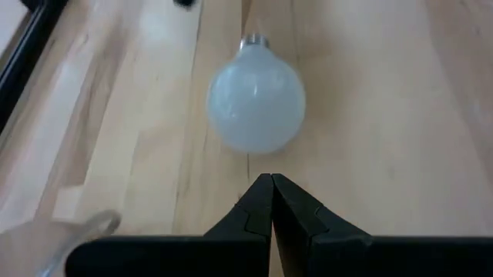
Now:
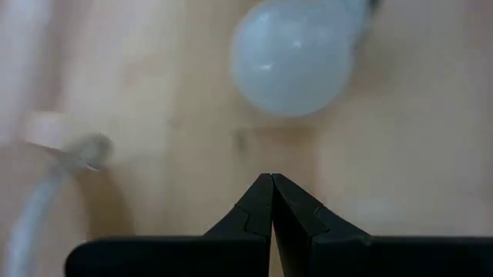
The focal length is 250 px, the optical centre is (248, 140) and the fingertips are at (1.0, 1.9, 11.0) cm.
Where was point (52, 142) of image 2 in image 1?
[75, 217]
